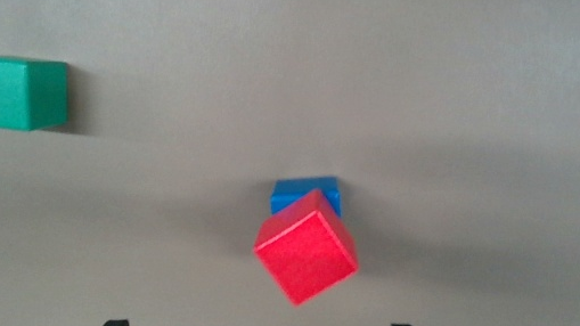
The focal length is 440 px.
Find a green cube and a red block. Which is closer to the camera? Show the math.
Green cube: pixel (10, 92), depth: about 30.7 cm
Red block: pixel (304, 245), depth: about 26.9 cm
Depths: 26.9 < 30.7
Answer: red block
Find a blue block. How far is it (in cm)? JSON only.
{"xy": [288, 189], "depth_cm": 33.3}
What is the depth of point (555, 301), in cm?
37.6
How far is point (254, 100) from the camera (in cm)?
34.9
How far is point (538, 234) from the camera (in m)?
0.36
